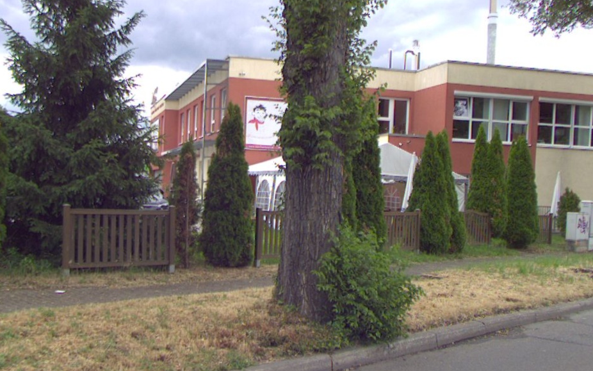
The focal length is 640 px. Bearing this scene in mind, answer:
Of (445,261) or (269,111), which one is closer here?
(269,111)

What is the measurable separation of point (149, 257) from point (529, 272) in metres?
6.99

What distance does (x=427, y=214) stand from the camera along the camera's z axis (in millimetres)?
16549

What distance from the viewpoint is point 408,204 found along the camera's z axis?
58.5 feet

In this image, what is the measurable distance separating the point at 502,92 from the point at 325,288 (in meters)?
23.9

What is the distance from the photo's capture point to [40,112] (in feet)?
36.2

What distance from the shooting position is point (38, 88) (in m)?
11.6

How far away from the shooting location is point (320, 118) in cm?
631

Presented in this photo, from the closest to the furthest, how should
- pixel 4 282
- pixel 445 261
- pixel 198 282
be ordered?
1. pixel 4 282
2. pixel 198 282
3. pixel 445 261

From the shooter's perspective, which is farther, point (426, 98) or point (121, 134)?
point (426, 98)

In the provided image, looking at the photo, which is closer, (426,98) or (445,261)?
(445,261)

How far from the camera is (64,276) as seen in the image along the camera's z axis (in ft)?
30.4

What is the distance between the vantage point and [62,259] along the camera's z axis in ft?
32.1

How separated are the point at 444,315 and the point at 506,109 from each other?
2267cm

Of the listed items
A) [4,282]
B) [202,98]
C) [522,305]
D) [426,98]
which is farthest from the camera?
[202,98]

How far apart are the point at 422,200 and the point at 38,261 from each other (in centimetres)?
1003

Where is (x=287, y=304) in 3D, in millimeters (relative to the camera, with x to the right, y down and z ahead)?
(-100, 1198, 6651)

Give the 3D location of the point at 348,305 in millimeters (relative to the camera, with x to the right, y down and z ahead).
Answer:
(514, 1173, 6558)

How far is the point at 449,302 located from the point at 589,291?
3886 mm

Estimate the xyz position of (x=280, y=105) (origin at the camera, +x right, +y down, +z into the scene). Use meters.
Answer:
(-0.18, -0.82, 6.82)

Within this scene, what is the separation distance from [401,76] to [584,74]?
304 inches

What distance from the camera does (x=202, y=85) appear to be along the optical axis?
3251 centimetres

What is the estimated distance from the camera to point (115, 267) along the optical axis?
34.1 ft
